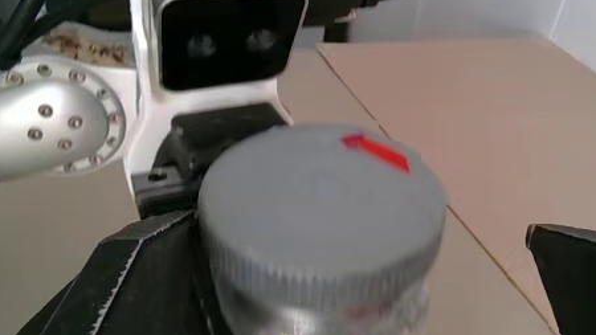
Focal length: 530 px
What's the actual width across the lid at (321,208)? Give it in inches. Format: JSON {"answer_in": 1.8}
